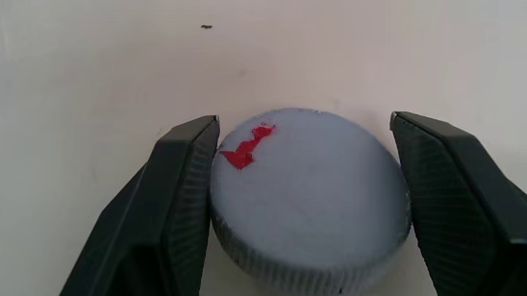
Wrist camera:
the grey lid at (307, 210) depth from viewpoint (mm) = 78
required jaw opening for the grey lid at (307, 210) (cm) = 4.4
